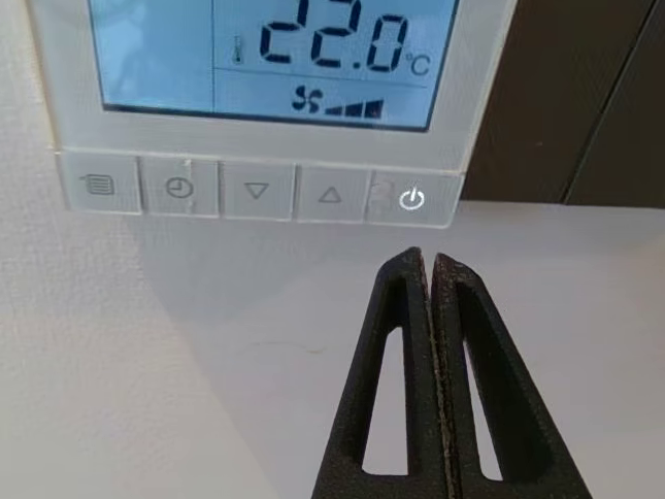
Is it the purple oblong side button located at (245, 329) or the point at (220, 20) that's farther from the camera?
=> Not in the image.
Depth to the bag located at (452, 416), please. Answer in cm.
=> Can't see any bag.
